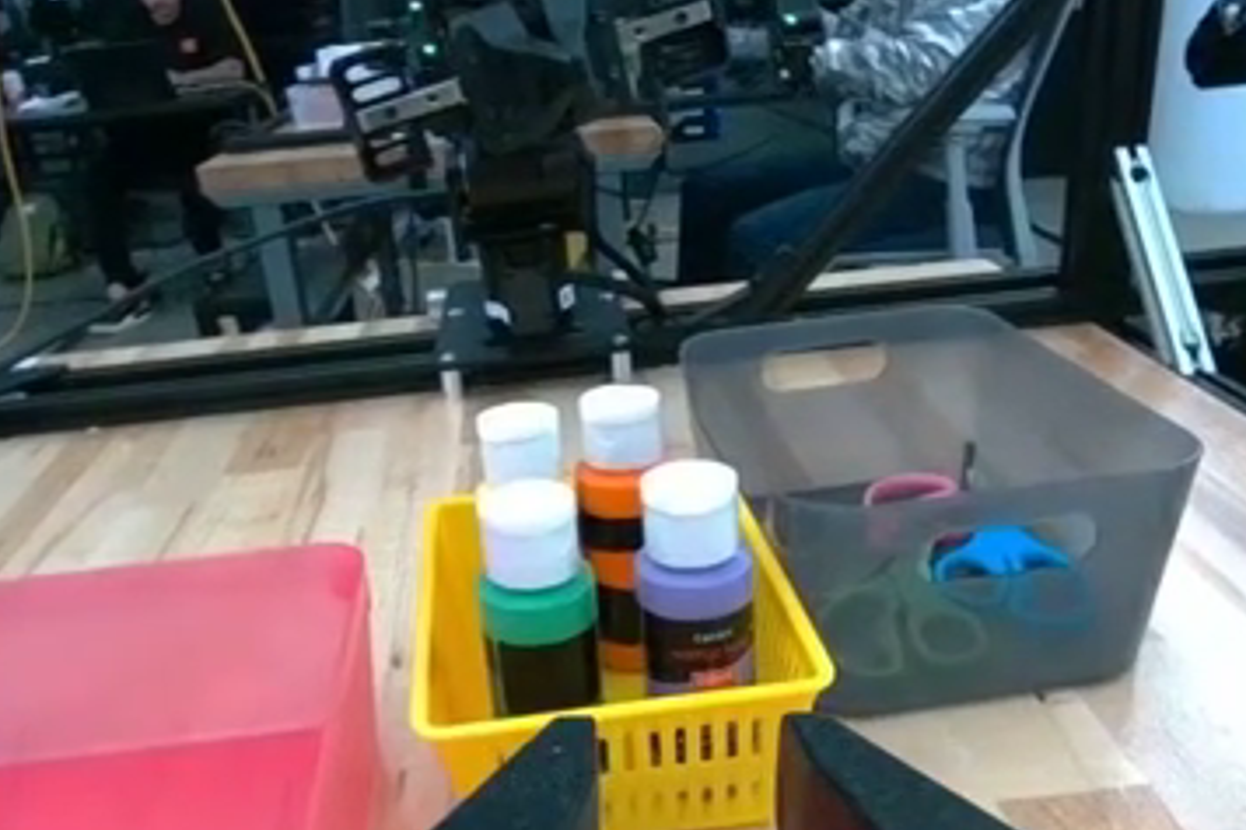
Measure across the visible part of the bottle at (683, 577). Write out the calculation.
Real span ~ 3.1 cm
Opposite edges: (638, 577), (750, 577)
Span in pixels = 750 - 638 = 112 px
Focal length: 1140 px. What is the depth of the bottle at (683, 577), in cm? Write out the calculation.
Depth = focal length * real span / span in pixels = 1140 * 3.1 / 112 = 31.6 cm
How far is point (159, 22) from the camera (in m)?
3.50
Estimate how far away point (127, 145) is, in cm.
351.7
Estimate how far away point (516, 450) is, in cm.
36.6
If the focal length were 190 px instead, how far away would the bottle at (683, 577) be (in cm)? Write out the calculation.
Depth = focal length * real span / span in pixels = 190 * 3.1 / 112 = 5.3 cm
